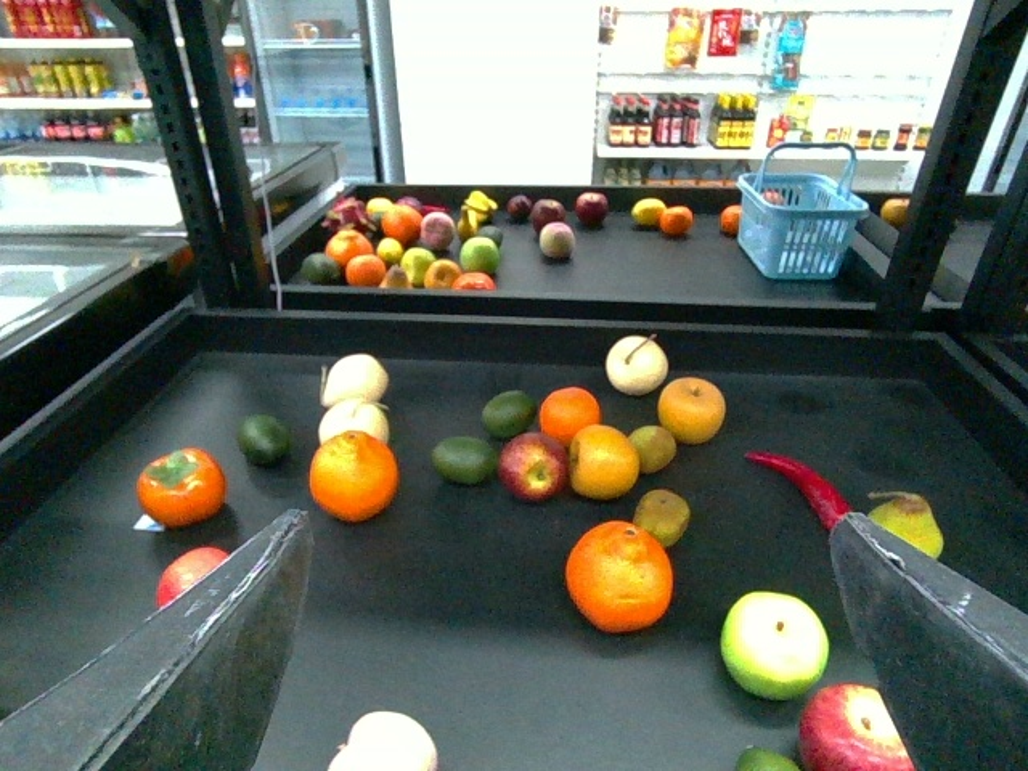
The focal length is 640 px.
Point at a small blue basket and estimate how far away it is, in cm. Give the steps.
Position in the image: (797, 236)
Edges: (742, 211), (868, 211)
Apparent size = 868 - 742 = 126 px
Actual size ≈ 28.7 cm
Distance = focal length * actual size / apparent size = 640 * 28.7 / 126 = 145.8 cm
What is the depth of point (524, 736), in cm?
51.2
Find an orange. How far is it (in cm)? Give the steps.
Position in the image: (619, 577)
Edges: (580, 538), (660, 618)
Apparent size = sqrt((660 - 580)^2 + (618 - 538)^2) = 113 px
Actual size ≈ 9.9 cm
Distance = focal length * actual size / apparent size = 640 * 9.9 / 113 = 56.1 cm
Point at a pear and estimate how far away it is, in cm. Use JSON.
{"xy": [905, 514], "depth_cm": 64.2}
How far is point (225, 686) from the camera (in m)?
0.077
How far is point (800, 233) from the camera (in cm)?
138.6
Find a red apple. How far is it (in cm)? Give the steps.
Position in the image: (534, 469)
Edges: (498, 467), (567, 467)
Apparent size = 567 - 498 = 69 px
Actual size ≈ 7.9 cm
Distance = focal length * actual size / apparent size = 640 * 7.9 / 69 = 73.3 cm
